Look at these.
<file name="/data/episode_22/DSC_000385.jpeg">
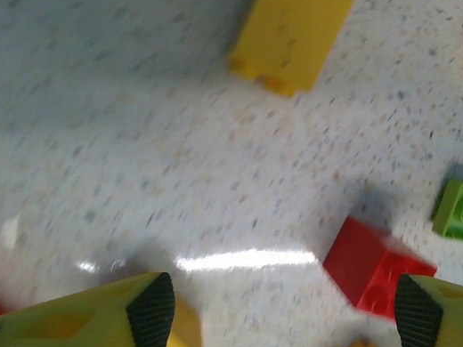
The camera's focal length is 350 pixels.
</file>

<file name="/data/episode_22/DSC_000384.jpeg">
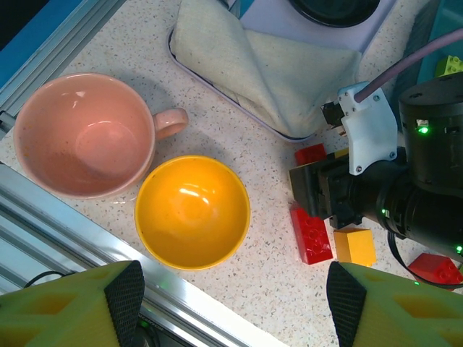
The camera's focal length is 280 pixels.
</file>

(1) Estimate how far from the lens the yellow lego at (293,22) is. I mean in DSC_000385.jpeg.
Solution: Close to 12.0 cm.
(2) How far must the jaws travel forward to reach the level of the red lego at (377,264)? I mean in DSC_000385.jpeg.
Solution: The red lego at (377,264) is 4.7 cm ahead.
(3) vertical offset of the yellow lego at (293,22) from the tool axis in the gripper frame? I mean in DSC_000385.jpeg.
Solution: Nudge it 6.2 cm up.
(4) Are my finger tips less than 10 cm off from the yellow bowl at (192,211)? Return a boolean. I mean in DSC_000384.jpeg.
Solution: false
